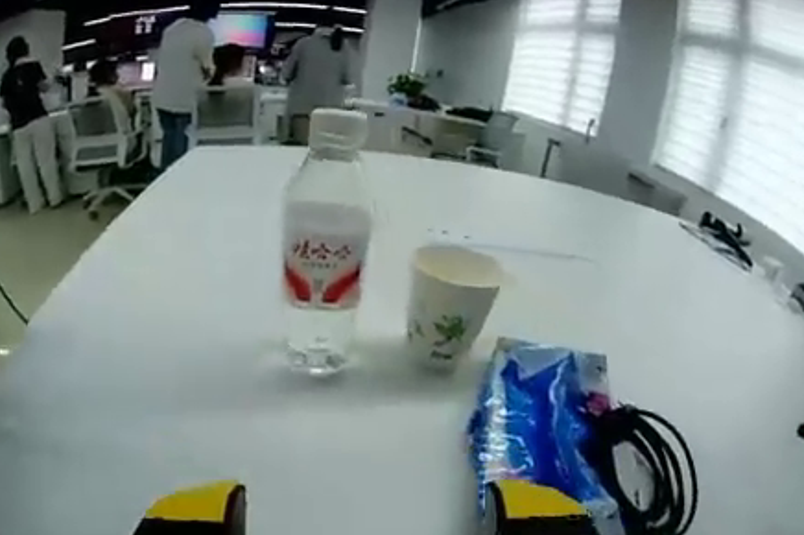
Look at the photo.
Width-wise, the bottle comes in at 49 millimeters.
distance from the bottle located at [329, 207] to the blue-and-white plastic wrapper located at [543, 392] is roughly 182 millimeters
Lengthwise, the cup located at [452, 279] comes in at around 93 millimeters.
